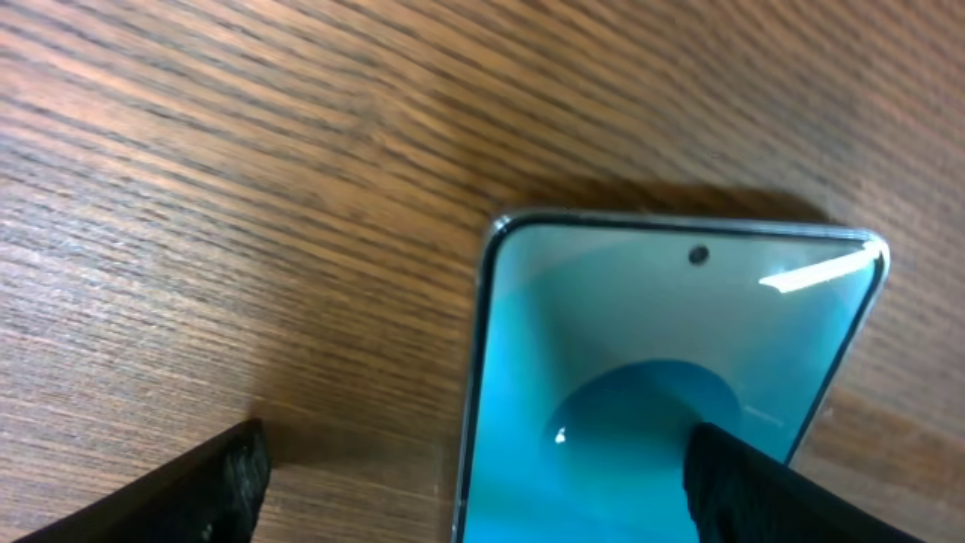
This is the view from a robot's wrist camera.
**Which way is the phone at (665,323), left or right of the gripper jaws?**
With the gripper as reference, the phone at (665,323) sits to the right.

